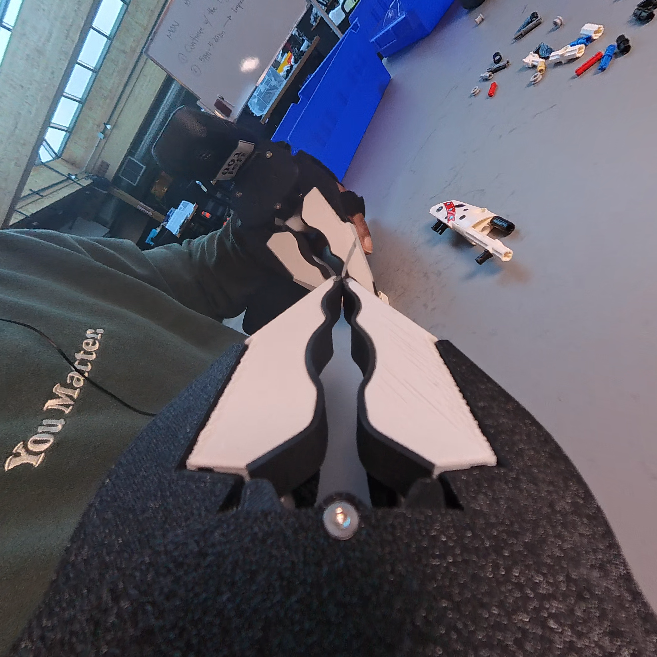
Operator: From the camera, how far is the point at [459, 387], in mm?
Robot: 80 mm.
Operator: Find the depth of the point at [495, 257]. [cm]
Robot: 19.5 cm.
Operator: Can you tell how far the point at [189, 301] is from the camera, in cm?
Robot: 44.8 cm.
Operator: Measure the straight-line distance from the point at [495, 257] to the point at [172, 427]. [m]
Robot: 0.197 m.
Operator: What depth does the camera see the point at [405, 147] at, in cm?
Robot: 37.5 cm.
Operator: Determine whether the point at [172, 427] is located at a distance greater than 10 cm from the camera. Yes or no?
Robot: No.
